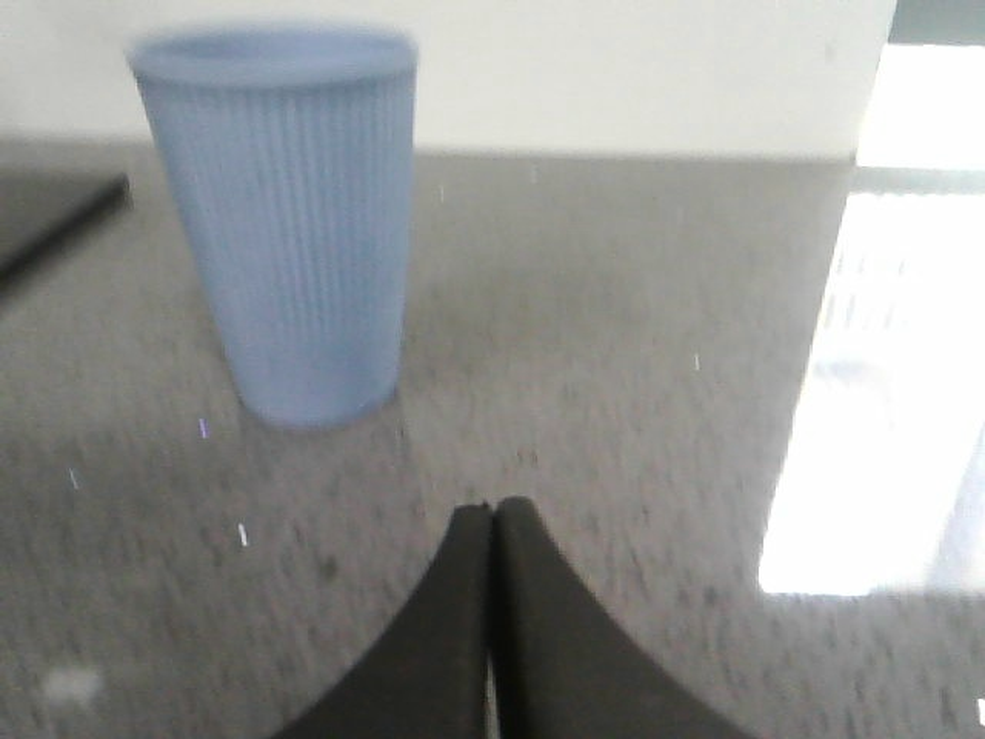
Please give the horizontal and the vertical move that line up the jaws with the light blue ribbed cup.
1: left by 2 inches / down by 2 inches
2: left by 2 inches / up by 2 inches
3: right by 2 inches / up by 2 inches
4: right by 2 inches / down by 2 inches
=> 2
How far ahead of your fingertips is the light blue ribbed cup, counting only the way the gripper faces?
1: 4 inches
2: 3 inches
=> 1
